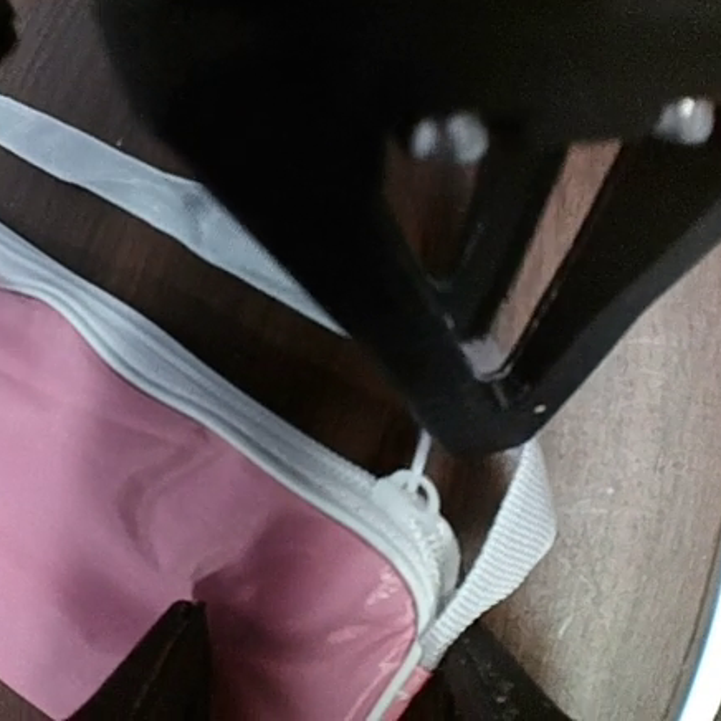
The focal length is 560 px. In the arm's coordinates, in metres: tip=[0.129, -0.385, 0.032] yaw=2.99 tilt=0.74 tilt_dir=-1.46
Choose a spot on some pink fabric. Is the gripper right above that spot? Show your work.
Pink fabric: at (40, 501)
Going straight down, the gripper lands at: (319, 629)
Offset right in the image ~ -0.062 m
Offset up in the image ~ 0.021 m
Image right, in the arm's axes = (cos(yaw), sin(yaw)) = (cos(2.99), sin(2.99)) = (-0.989, 0.151)
Image up, in the arm's axes = (-sin(yaw), cos(yaw)) = (-0.151, -0.989)
Move = offset right * image right + offset up * image up = -0.062 * (-0.989, 0.151) + 0.021 * (-0.151, -0.989) = (0.058, -0.030) m
Target = tip + move = (0.129, -0.385) + (0.058, -0.030) = (0.187, -0.415) m
Length of the move = sqrt(0.058**2 + (-0.030)**2) = 0.065 m
Lined up (within 0.02 m)? 0.065 >= 0.02, so no
